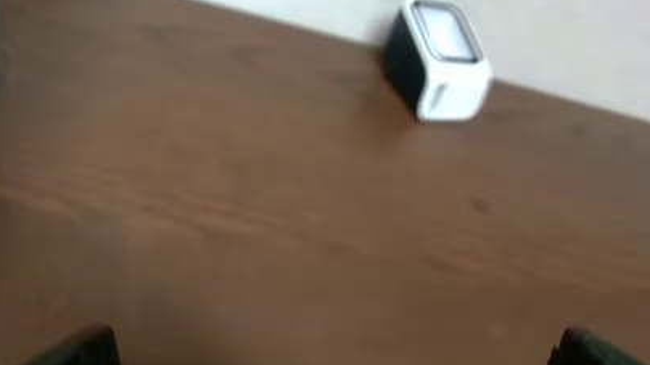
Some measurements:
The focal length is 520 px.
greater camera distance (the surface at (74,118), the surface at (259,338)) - The surface at (74,118)
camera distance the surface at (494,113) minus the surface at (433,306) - 26 cm
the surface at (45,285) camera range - 29 cm
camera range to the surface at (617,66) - 71 cm
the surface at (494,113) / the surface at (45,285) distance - 52 cm
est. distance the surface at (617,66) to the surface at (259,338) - 64 cm
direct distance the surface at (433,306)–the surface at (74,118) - 30 cm
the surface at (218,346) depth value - 30 cm
